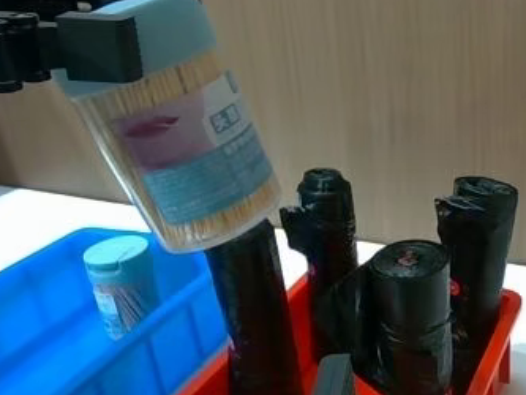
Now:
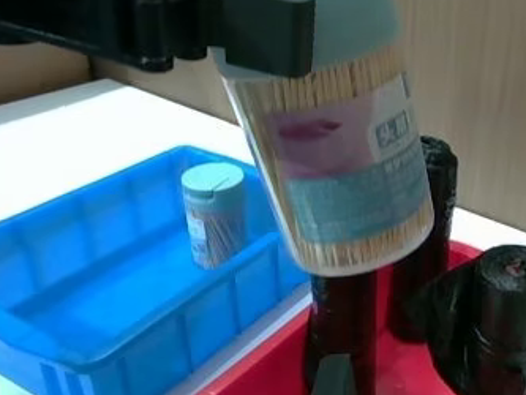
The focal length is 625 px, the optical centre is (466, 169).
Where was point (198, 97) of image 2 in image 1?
[93, 187]
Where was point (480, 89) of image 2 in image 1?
[371, 124]
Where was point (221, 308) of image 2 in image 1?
[141, 372]
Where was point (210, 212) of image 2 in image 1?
[118, 284]
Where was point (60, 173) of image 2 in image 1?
out of view
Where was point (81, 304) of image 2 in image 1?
out of view
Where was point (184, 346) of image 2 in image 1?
out of view
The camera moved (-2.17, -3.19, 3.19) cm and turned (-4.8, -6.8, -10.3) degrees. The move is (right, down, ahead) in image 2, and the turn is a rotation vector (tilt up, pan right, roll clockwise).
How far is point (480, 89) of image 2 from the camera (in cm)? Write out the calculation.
Match in image 1: (371, 124)
Lens distortion: small
Corrected for the turn = (371, 124) rotated by (4.8, 6.8, 10.3) degrees = (459, 62)
Parallax in y = 62 - 89 = -27 px
Pixels from centre = 62 - 169 = -107 px
Depth = (focal length * move down - pixels from centre * move ahead) / parallax = (625 * (-3.19) - (-107) * 3.19) / (-27) = (-1993.75 - (-341.33)) / (-27) = -1652.42 / (-27) = 61.2 cm
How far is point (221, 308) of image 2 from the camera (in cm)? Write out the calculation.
Match in image 1: (141, 372)
Lens distortion: small
Corrected for the turn = (141, 372) rotated by (4.8, 6.8, 10.3) degrees = (211, 256)
Parallax in y = 256 - 308 = -52 px
Pixels from centre = 256 - 169 = 87 px
Depth = (focal length * move down - pixels from centre * move ahead) / parallax = (625 * (-3.19) - 87 * 3.19) / (-52) = (-1993.75 - 277.53) / (-52) = -2271.28 / (-52) = 43.7 cm
